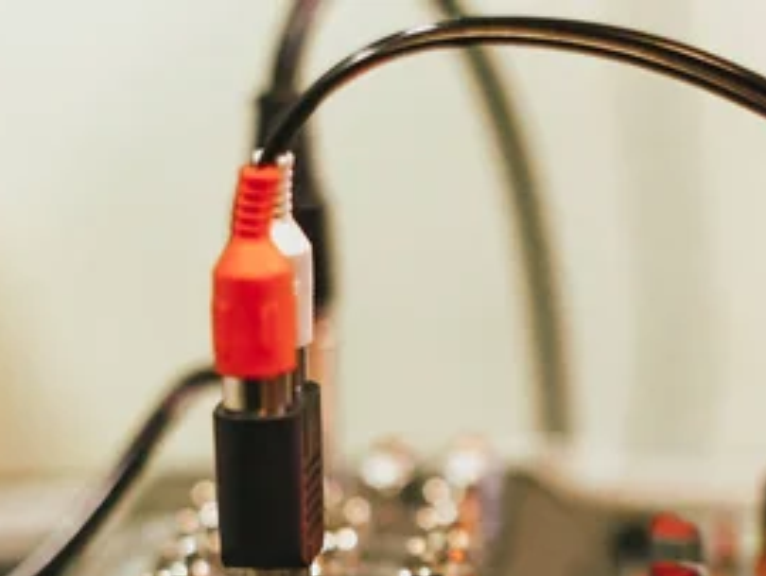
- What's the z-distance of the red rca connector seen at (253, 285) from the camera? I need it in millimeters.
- Roughly 370 mm.
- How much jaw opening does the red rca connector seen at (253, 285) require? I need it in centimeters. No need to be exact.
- Looks like 1 cm.
